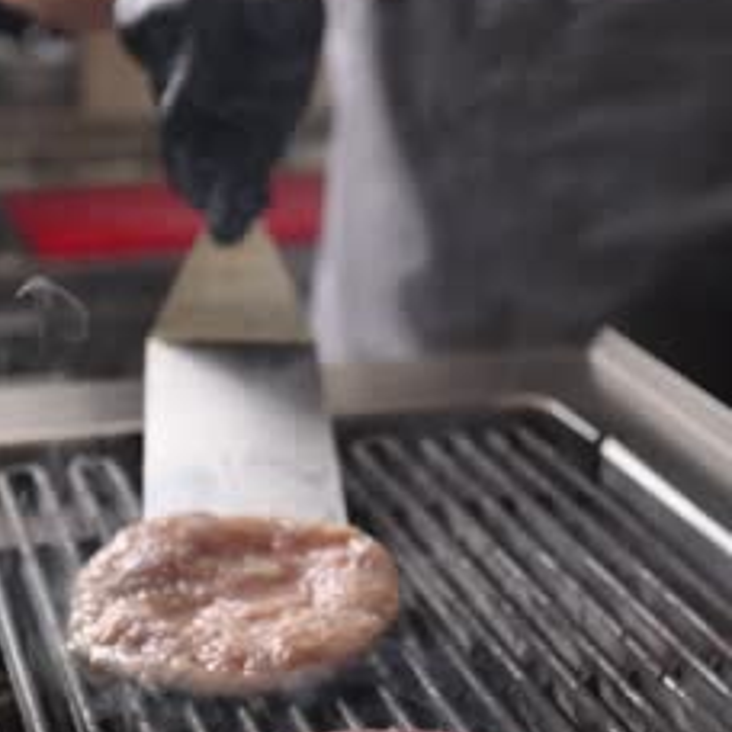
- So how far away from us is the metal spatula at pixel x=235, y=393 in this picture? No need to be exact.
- 1.03 m.
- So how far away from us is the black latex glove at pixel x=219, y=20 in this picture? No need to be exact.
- 1.03 m.
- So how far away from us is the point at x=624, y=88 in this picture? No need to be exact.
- 1.25 m.
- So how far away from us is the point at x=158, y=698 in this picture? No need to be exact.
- 0.89 m.
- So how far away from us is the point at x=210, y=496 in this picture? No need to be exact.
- 0.99 m.
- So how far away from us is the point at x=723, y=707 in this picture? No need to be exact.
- 0.88 m.
